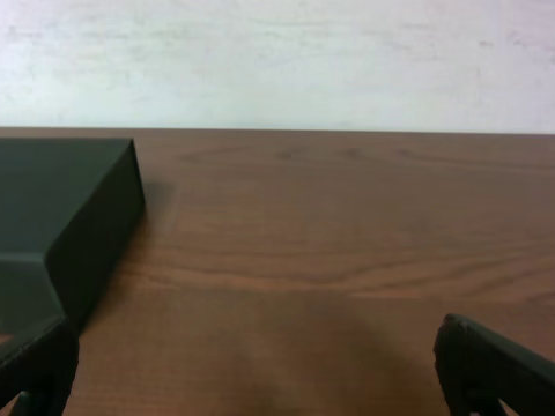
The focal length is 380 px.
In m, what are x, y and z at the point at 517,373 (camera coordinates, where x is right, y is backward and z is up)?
(0.044, -0.072, -0.030)

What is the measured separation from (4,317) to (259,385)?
0.19 metres

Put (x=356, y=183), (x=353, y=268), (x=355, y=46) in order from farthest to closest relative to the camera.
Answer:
(x=355, y=46) → (x=356, y=183) → (x=353, y=268)

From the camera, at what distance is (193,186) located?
450 mm

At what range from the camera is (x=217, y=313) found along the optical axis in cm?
29.4

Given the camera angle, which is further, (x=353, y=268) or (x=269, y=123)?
(x=269, y=123)

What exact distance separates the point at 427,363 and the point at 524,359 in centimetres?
21.6

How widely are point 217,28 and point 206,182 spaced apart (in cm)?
23.4

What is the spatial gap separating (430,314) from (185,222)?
244 millimetres

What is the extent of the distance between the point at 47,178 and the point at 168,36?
329mm

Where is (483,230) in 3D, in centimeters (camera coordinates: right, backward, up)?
(20.8, -39.3, -2.3)

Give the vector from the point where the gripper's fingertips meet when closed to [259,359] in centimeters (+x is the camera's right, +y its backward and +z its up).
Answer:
(-0.6, -16.7, -7.2)

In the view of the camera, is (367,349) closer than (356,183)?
Yes

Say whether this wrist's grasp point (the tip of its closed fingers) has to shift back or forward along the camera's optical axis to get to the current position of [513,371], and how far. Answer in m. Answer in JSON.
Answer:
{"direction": "back", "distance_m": 0.022}

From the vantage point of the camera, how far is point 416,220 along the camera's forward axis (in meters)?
0.41

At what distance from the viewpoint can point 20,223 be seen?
248 mm

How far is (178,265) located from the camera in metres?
0.34

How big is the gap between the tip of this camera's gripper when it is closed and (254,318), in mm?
203

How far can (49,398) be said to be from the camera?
8.0cm

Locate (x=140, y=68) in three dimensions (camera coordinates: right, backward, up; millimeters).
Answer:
(-211, -562, 215)

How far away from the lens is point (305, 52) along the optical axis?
0.54 metres

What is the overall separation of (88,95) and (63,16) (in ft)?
0.38

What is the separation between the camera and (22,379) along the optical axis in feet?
0.23

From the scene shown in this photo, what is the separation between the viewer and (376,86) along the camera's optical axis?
0.56 metres

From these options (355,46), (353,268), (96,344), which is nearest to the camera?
(96,344)

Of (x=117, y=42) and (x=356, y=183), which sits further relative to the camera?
(x=117, y=42)

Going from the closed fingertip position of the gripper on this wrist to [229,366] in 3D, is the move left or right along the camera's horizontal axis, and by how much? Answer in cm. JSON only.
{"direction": "left", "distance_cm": 2.6}
